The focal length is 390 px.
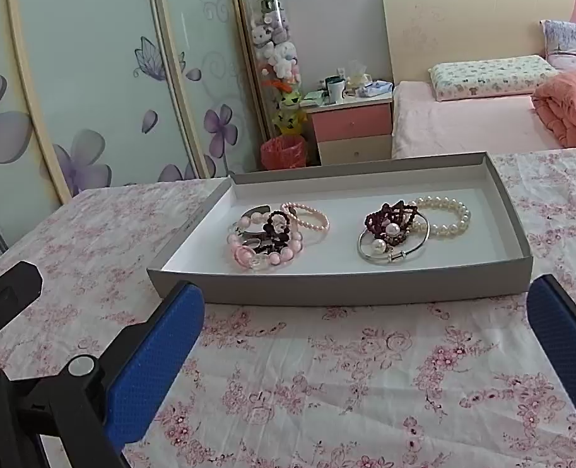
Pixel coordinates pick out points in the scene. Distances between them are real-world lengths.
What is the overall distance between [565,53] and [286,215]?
82.99 inches

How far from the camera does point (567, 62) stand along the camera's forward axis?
59.52 inches

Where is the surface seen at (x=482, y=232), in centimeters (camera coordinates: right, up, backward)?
(17.8, -0.3, -32.8)

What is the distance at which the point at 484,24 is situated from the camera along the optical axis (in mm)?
1739

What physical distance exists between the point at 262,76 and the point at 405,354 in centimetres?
217.1

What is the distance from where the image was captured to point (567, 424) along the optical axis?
0.517ft

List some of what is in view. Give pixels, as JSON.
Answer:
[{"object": "silver bangle", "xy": [410, 230]}]

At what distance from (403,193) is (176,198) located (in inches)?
13.28

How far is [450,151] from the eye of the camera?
3.954 ft

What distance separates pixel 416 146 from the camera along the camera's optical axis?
1.300m

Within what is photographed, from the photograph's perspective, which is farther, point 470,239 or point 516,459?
point 470,239

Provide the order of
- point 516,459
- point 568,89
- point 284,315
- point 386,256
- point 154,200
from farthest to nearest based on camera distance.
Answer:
point 568,89, point 154,200, point 386,256, point 284,315, point 516,459

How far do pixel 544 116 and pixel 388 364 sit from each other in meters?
1.434

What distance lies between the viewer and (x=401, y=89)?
1.938m

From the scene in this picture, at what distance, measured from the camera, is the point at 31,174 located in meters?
0.921

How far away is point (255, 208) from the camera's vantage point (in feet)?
1.506

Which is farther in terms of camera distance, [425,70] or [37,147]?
[425,70]

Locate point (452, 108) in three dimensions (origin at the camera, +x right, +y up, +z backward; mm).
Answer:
(722, 548, -1548)
